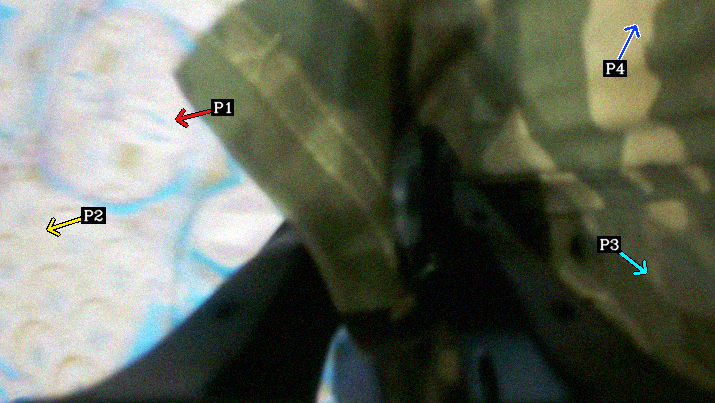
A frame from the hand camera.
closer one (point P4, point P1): point P4
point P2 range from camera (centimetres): 21
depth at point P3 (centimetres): 10
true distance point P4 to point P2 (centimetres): 25
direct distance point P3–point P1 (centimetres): 17
